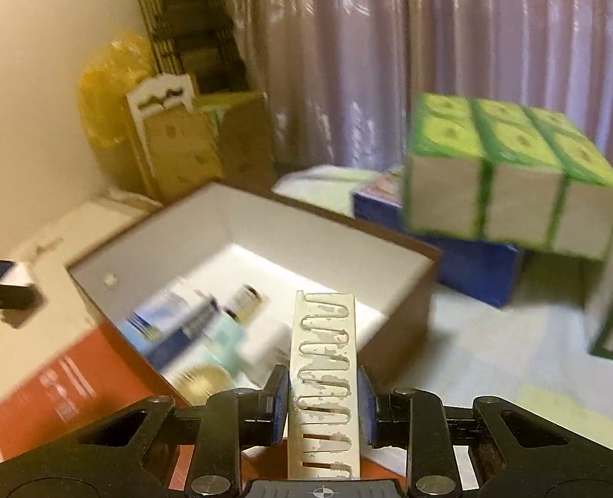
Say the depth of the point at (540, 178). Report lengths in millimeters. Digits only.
324
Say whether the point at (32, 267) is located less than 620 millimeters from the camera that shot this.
no
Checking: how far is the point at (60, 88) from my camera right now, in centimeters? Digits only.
128
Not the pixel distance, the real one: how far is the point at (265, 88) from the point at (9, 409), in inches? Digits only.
72
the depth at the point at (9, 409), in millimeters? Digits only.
351
